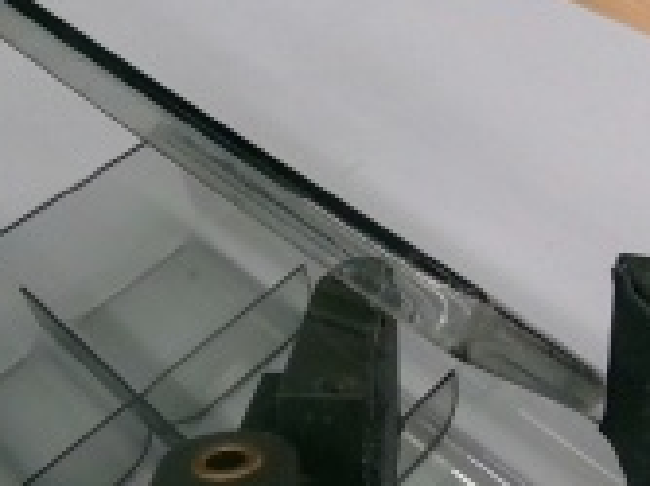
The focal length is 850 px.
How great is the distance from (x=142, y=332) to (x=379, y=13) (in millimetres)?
196

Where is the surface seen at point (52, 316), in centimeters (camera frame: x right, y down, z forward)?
(-7.8, 2.2, 26.1)

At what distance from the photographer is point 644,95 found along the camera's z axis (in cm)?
32.7

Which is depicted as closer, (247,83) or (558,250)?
(558,250)

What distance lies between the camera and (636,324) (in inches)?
3.40

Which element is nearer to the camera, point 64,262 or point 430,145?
point 64,262

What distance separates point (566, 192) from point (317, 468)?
238mm

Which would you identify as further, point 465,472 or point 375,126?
point 375,126

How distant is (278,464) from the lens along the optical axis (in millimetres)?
69

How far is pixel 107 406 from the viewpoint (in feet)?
0.840

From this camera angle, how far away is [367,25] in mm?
388

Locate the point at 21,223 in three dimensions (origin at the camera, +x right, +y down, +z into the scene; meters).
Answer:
(-0.083, -0.005, 0.252)

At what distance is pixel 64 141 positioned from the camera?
35.7 centimetres

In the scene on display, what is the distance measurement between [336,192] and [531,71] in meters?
0.103

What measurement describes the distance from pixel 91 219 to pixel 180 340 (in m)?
0.045

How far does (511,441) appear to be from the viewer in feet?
0.733

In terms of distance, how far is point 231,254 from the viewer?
0.292 meters

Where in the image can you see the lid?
(223,157)
